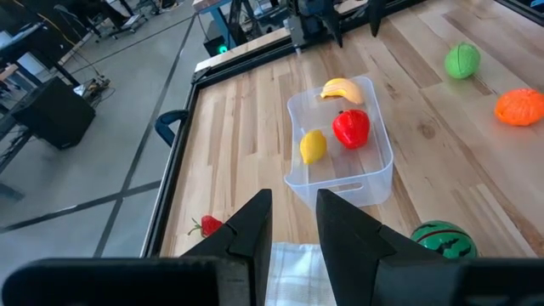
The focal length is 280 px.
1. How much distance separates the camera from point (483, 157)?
14.5 in
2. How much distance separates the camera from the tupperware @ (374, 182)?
13.6 in
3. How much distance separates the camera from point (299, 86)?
25.6 in
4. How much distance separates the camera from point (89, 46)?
229.0 in
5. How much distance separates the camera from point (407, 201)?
14.6 in
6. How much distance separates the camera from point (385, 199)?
15.1 in
